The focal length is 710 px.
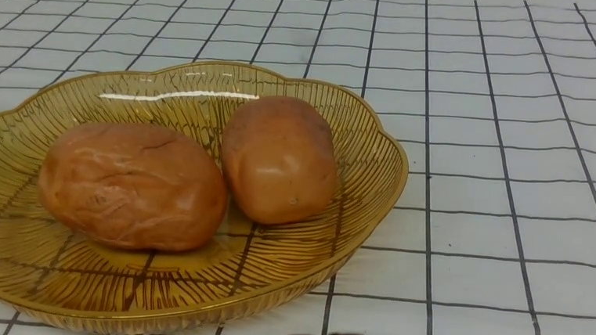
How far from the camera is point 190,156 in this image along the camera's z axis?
1.155 ft

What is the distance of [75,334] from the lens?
0.33 metres

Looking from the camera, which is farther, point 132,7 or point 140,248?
point 132,7

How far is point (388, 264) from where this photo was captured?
36.6 centimetres

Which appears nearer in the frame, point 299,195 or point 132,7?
point 299,195

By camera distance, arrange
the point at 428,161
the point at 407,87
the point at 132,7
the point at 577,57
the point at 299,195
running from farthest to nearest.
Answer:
the point at 132,7, the point at 577,57, the point at 407,87, the point at 428,161, the point at 299,195

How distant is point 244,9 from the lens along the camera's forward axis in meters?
0.70

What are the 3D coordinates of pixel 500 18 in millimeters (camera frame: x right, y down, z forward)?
(189, -139, 671)

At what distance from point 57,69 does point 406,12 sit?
1.054ft

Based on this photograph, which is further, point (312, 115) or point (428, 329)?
point (312, 115)

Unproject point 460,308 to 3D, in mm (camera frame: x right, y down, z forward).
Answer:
(78, 68, 338)

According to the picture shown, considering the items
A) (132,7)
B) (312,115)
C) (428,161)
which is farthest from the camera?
(132,7)

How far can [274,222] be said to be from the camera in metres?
0.37

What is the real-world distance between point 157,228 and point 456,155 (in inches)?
8.28

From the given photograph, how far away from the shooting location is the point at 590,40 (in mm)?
624

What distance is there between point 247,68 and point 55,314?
0.23m

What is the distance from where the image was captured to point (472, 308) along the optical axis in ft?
1.11

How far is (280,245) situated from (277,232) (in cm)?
1.0

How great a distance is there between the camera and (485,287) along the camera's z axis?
350 mm

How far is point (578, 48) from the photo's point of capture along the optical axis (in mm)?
610

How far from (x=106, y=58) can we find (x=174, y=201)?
29.6cm

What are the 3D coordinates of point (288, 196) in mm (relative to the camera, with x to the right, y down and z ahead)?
(-5, 15, 353)
